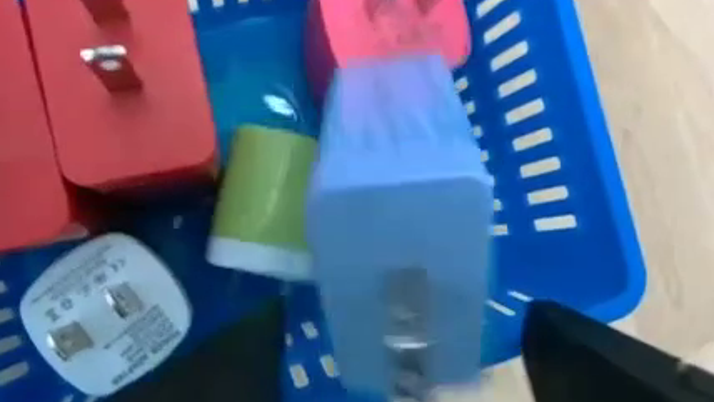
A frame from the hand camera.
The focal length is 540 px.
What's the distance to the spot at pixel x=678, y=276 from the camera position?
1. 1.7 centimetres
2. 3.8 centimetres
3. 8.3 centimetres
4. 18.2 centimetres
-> 4
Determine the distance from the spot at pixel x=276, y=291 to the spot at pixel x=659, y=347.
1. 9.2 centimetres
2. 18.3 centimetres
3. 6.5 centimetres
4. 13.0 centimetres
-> 4
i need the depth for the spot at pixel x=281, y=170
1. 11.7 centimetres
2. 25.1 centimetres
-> 1
